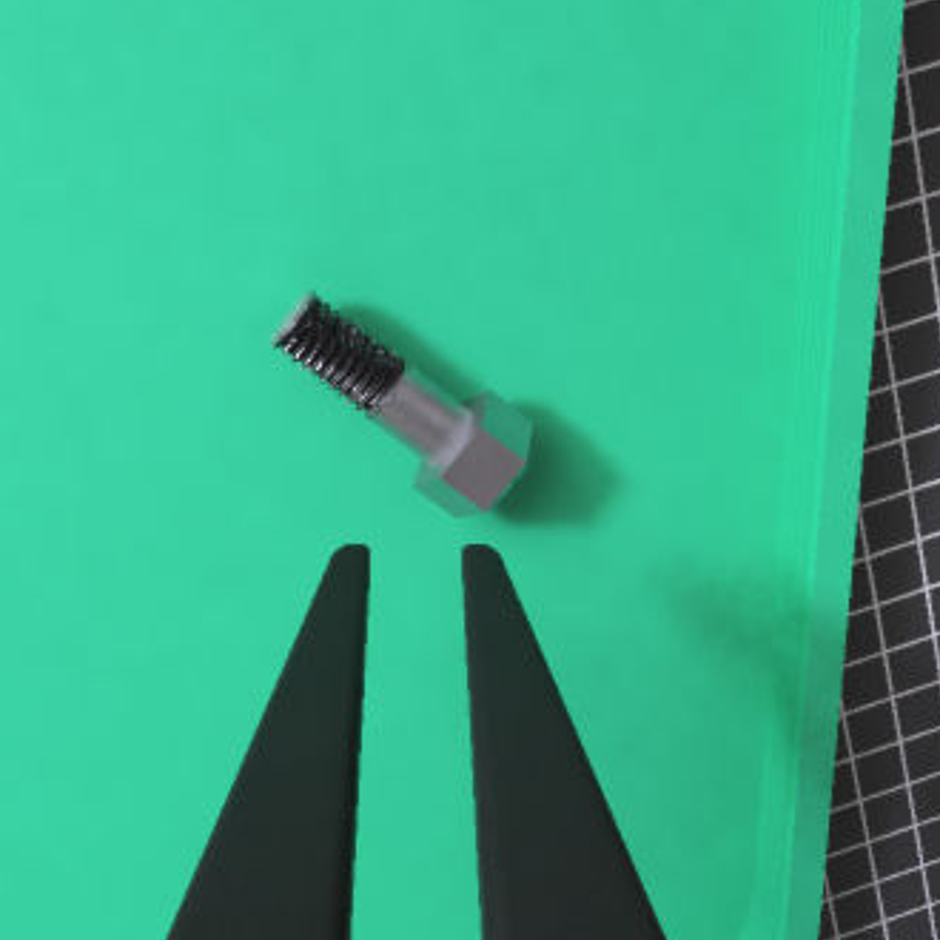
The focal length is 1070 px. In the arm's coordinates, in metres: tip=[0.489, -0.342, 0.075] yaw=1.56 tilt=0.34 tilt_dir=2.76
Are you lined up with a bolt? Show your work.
Bolt: at (414, 411)
Spot straight below the gripper: (379, 452)
Offset right in the image ≈ 0.005 m
Offset up in the image ≈ 0.011 m
Image right, in the arm's axes = (cos(yaw), sin(yaw)) = (cos(1.56), sin(1.56)) = (0.011, 1.000)
Image up, in the arm's axes = (-sin(yaw), cos(yaw)) = (-1.000, 0.011)
Move = offset right · image right + offset up · image up = 0.005 · (0.011, 1.000) + 0.011 · (-1.000, 0.011) = (-0.011, 0.005) m
Target = tip + move = (0.489, -0.342) + (-0.011, 0.005) = (0.478, -0.337) m
Distance to move = √((-0.011)² + 0.005²) = 0.012 m
Lined up (within 0.02 m)? 0.012 < 0.02, so yes
